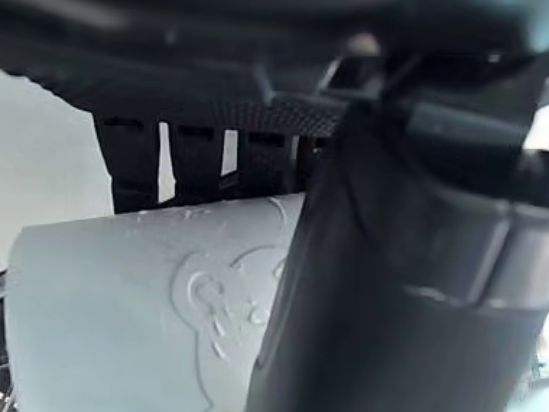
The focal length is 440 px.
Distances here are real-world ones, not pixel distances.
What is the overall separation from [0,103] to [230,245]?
0.17 metres

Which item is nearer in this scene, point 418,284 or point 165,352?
point 418,284

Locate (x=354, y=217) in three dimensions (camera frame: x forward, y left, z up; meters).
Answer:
(0.055, -0.010, -0.001)

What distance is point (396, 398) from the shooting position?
0.180 ft

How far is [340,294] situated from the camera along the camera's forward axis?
0.185 feet

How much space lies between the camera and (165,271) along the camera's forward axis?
0.10m

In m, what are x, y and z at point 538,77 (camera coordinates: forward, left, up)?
(0.056, -0.033, 0.016)

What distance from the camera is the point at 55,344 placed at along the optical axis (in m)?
0.09

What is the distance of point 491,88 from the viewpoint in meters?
0.05

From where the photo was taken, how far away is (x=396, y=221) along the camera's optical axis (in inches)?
2.02

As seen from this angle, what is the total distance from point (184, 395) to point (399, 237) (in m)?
0.07

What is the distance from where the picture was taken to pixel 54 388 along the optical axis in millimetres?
91

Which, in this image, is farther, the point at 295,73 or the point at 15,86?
the point at 15,86

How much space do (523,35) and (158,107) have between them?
2.70 inches

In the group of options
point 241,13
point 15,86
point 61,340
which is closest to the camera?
point 241,13

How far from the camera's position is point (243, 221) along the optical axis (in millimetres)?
112
